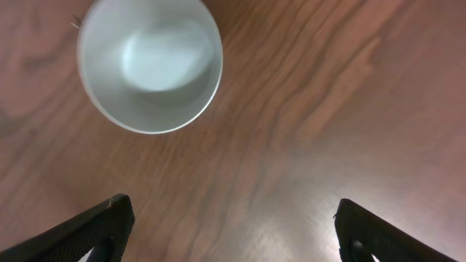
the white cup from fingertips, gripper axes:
left 7.9 centimetres, then up 4.3 centimetres, then forward 16.7 centimetres
